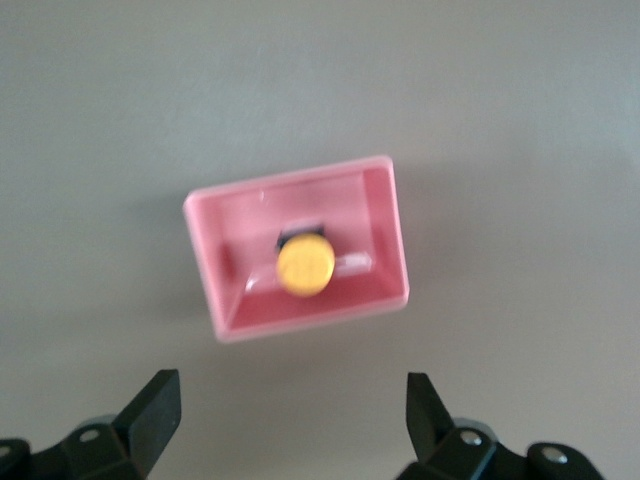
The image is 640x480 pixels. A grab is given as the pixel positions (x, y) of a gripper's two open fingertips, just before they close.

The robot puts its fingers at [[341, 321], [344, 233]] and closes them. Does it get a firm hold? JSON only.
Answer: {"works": false, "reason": "slips"}

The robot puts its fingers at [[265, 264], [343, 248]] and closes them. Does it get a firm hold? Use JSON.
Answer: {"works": true}

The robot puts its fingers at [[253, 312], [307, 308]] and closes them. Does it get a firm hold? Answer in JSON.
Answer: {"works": false, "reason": "too_narrow"}

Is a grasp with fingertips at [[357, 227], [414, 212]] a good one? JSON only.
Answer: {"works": true}

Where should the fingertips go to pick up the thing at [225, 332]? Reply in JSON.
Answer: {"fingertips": [[273, 285], [286, 335]]}

